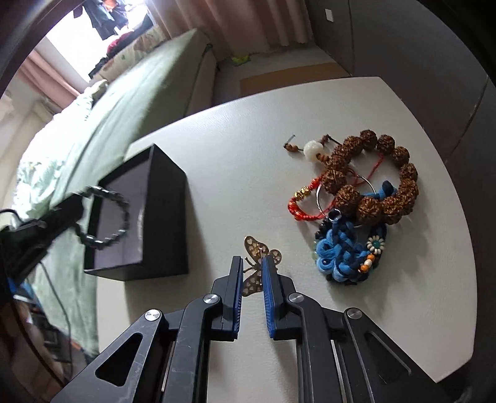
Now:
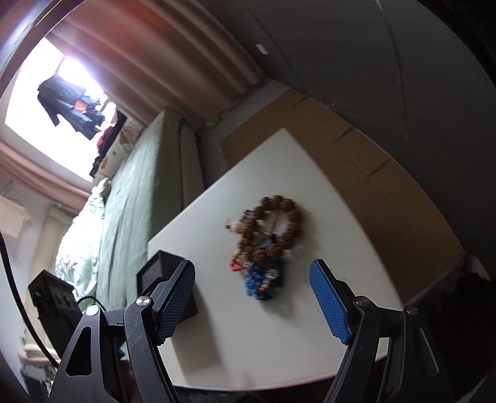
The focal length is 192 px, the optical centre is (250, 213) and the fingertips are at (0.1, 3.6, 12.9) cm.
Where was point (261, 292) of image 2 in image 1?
[362, 272]
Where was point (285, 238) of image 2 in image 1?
[407, 195]
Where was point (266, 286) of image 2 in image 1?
[369, 264]
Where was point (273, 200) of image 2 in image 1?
[381, 139]
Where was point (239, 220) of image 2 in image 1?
[320, 144]
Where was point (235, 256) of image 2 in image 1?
[297, 195]
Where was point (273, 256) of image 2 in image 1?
[389, 220]
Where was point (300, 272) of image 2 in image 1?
[403, 255]
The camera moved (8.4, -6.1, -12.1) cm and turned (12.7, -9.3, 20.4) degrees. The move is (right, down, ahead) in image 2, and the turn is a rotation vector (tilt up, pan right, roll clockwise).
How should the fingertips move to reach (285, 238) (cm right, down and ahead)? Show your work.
In image 1: (407, 195)
Lens distortion: too large to triangulate
Depth ~ 21.3 cm
Right of the camera = (x - centre x) * depth / focal length = (285 - 250) * 21.3 / 192 = 3.9 cm
Down from the camera = (y - centre y) * depth / focal length = (238 - 213) * 21.3 / 192 = 2.8 cm
Offset = (right, down, depth) - fingertips = (3.9, 2.8, 21.3) - (0.1, 3.6, 12.9) = (3.8, -0.8, 8.4) cm
Between the fingers? no
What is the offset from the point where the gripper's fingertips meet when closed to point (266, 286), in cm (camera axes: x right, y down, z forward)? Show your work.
In image 1: (369, 264)
Lens distortion: too large to triangulate
Depth ~ 20.3 cm
Right of the camera ~ 1.7 cm
Down from the camera ~ 8.2 cm
Offset = (right, down, depth) - fingertips = (1.7, 8.2, 20.3) - (0.1, 3.6, 12.9) = (1.6, 4.6, 7.4) cm
Between the fingers? no
